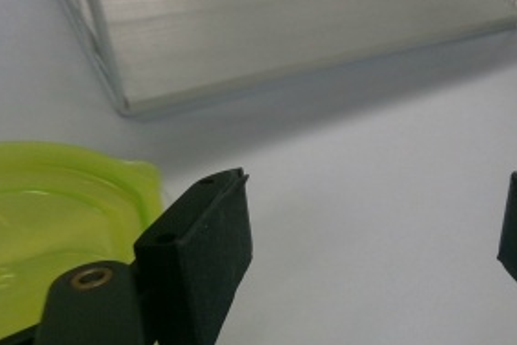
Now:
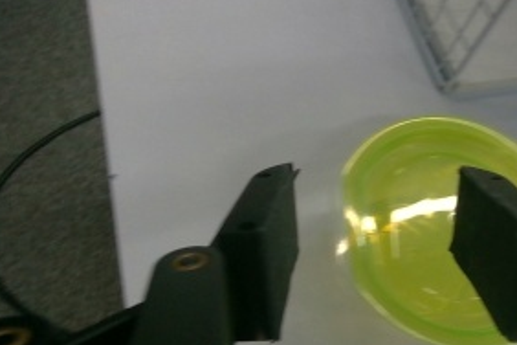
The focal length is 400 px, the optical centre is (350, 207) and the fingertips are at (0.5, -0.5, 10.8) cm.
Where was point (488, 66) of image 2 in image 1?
[163, 78]
